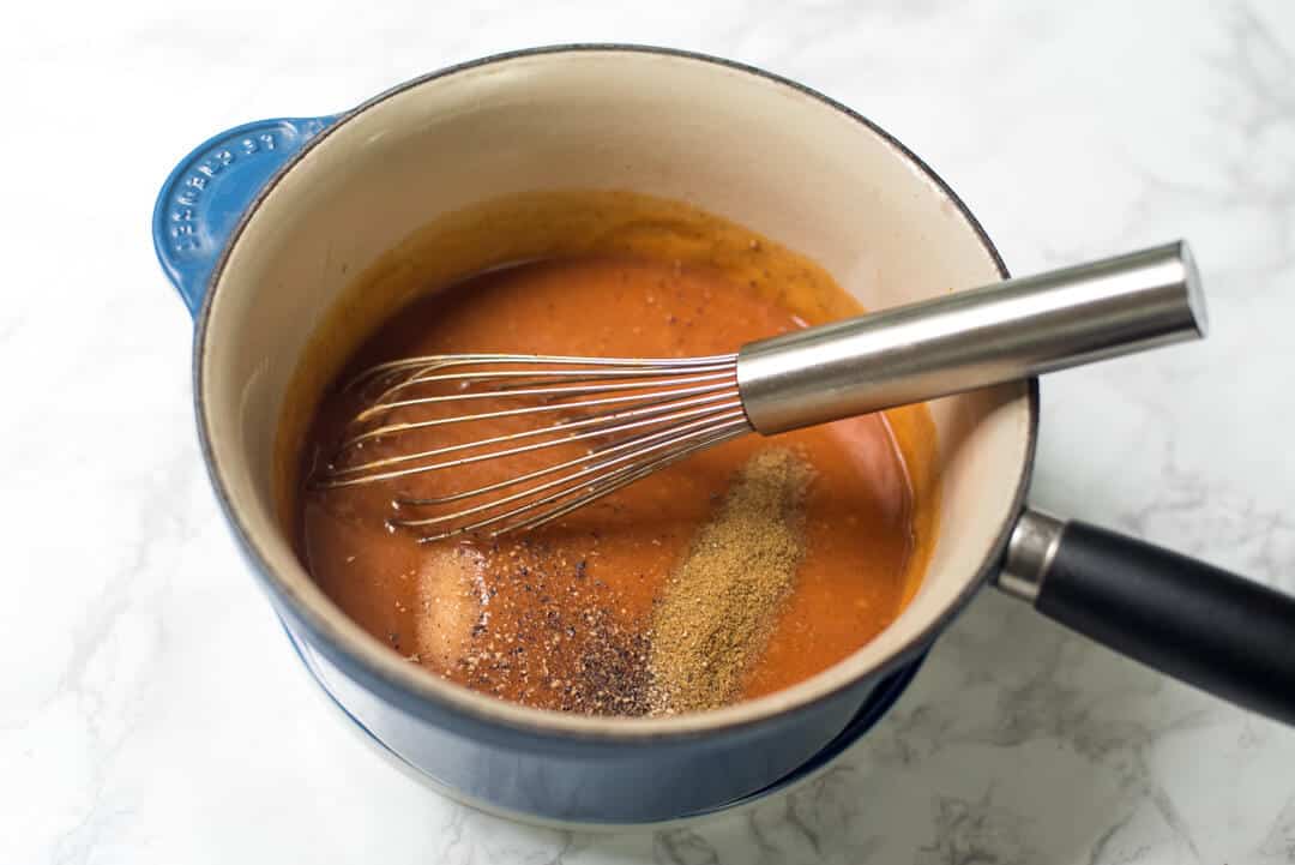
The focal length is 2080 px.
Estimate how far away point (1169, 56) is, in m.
0.643
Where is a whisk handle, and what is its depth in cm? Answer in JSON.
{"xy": [974, 338], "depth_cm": 44.4}
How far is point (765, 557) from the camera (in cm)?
50.8
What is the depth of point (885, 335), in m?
0.453
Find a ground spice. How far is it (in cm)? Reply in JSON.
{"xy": [729, 586], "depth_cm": 50.1}
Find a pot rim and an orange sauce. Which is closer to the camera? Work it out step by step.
Pot rim: at (523, 716), depth ≈ 40.9 cm
Orange sauce: at (636, 526), depth ≈ 51.5 cm
Compare the depths: 40.9 < 51.5
Answer: pot rim
